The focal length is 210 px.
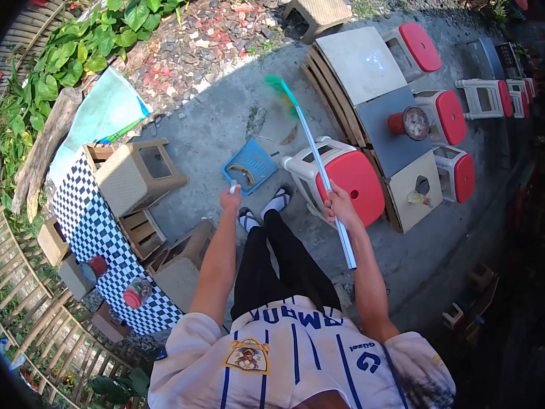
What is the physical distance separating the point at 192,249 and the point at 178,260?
0.109 metres

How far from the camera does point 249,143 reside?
4.083ft

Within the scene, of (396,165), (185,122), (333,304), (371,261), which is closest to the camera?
(371,261)

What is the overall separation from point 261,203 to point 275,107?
0.606m

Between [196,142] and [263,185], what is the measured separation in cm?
52.7

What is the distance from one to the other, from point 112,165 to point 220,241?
2.604ft

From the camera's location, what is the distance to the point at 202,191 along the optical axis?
1318mm

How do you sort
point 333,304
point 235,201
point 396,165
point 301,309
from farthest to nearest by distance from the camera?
point 396,165
point 235,201
point 333,304
point 301,309

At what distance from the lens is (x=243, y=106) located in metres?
1.198

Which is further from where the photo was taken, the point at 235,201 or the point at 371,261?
the point at 235,201

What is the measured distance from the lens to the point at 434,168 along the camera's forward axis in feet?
3.333

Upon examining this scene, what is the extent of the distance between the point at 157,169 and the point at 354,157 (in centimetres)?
119.4

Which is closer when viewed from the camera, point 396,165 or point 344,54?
point 344,54

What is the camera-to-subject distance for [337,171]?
2.576 ft

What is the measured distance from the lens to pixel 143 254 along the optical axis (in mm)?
1039

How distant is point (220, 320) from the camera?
1.063ft

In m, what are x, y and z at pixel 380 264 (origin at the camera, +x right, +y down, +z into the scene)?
(0.946, 0.535, 1.621)

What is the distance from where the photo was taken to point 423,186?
1055mm

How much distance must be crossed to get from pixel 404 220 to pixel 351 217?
88.5 cm

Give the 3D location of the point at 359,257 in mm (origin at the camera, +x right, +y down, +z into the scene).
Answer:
(206, 128, 459)

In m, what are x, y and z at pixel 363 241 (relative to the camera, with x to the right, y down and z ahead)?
(0.217, 0.091, 0.464)

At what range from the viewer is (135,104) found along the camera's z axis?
104.8cm

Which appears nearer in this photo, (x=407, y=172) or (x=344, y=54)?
(x=344, y=54)
